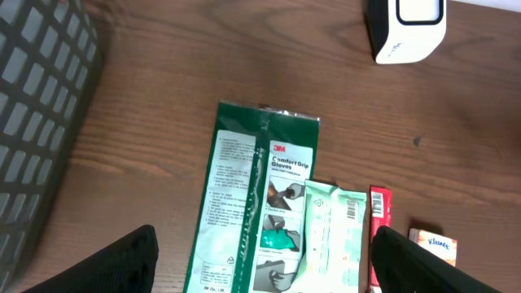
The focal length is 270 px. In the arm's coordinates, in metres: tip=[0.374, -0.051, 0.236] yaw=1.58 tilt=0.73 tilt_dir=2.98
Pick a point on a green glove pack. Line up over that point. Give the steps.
Green glove pack: pixel (260, 195)
Where the gripper would land: (232, 224)
Gap right in the picture ≈ 0.033 m
Gap up in the picture ≈ 0.034 m
Picture right, in the arm's axes = (cos(yaw), sin(yaw)) = (cos(1.58), sin(1.58)) = (-0.009, 1.000)
Picture up, in the arm's axes = (-sin(yaw), cos(yaw)) = (-1.000, -0.009)
Move = gap right × picture right + gap up × picture up = 0.033 × (-0.009, 1.000) + 0.034 × (-1.000, -0.009) = (-0.034, 0.033) m
Target = tip + move = (0.374, -0.051) + (-0.034, 0.033) = (0.340, -0.018) m
Distance to move = √((-0.034)² + 0.033²) = 0.047 m
Lined up already (within 0.02 m)? 0.047 ≥ 0.02, so no
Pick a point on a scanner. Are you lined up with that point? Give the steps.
Scanner: pixel (407, 28)
Where the gripper would land: (232, 224)
Gap right in the picture ≈ 0.223 m
Gap up in the picture ≈ 0.255 m
Picture right, in the arm's axes = (cos(yaw), sin(yaw)) = (cos(1.58), sin(1.58)) = (-0.009, 1.000)
Picture up, in the arm's axes = (-sin(yaw), cos(yaw)) = (-1.000, -0.009)
Move = gap right × picture right + gap up × picture up = 0.223 × (-0.009, 1.000) + 0.255 × (-1.000, -0.009) = (-0.257, 0.221) m
Target = tip + move = (0.374, -0.051) + (-0.257, 0.221) = (0.117, 0.170) m
Distance to move = √((-0.257)² + 0.221²) = 0.339 m
Lined up (within 0.02 m)? 0.339 ≥ 0.02, so no
